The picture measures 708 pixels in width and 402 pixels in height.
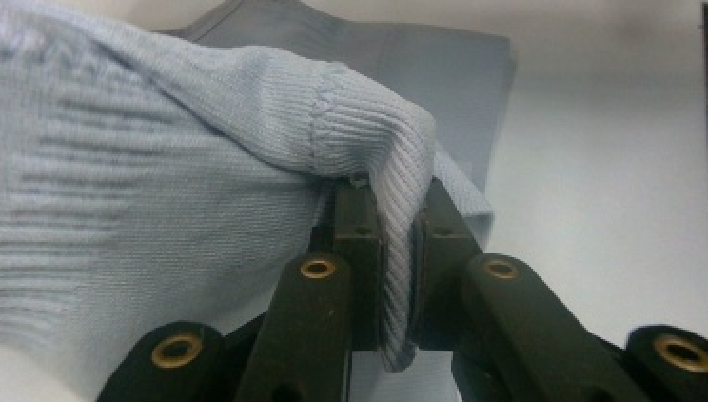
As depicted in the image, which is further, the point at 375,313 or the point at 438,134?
the point at 438,134

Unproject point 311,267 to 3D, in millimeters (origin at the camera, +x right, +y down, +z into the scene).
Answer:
(-8, 12, 75)

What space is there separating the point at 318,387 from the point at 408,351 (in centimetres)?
4.3

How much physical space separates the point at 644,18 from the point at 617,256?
0.407 ft

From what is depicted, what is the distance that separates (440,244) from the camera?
81mm

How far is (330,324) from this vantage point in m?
0.061

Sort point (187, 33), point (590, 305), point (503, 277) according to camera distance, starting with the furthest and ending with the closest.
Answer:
point (187, 33) → point (590, 305) → point (503, 277)

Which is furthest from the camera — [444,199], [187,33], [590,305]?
[187,33]

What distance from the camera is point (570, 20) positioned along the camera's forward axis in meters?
0.204

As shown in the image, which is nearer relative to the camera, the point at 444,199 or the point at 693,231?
the point at 444,199

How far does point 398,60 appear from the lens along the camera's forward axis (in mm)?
192

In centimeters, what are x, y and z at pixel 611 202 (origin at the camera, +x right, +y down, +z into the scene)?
(10.5, 0.1, 16.9)

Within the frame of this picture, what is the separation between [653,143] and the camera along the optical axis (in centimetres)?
17.7

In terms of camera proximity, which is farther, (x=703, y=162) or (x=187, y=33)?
(x=187, y=33)

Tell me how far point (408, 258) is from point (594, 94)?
15.3 centimetres

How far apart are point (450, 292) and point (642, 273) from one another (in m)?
0.119

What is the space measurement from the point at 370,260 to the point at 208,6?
211 millimetres

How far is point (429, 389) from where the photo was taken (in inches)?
5.82

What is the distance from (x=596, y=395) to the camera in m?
0.050

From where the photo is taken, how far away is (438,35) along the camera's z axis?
19.4cm

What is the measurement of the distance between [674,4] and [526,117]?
3.94 inches

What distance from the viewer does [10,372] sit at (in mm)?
165

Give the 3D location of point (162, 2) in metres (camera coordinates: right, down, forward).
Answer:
(-0.111, -0.115, 0.234)
